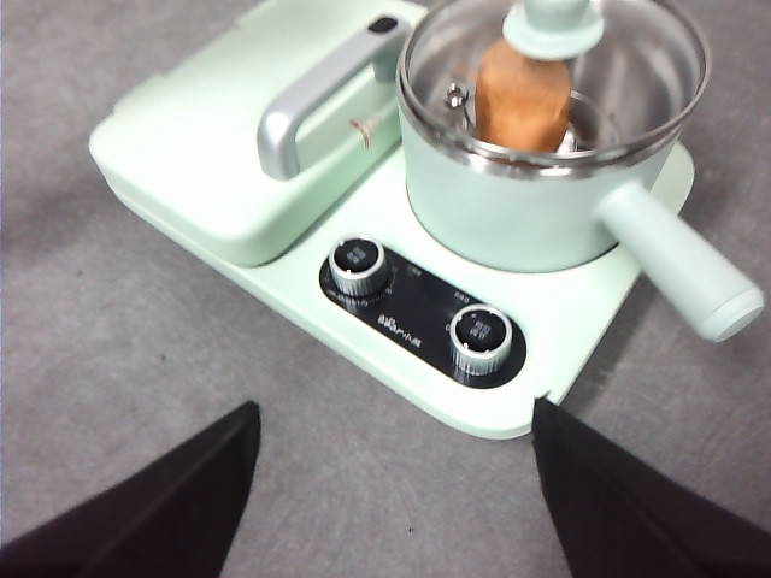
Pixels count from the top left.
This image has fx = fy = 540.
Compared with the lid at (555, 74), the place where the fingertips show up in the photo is lower.
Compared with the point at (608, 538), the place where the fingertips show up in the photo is higher.
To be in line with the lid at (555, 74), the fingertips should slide 0.085 m right.
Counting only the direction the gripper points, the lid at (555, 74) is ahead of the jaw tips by 0.209 m.
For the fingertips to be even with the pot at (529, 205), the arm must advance 0.169 m.
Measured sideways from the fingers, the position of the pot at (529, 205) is 0.068 m right.
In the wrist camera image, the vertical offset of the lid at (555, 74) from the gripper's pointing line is 0.073 m up.
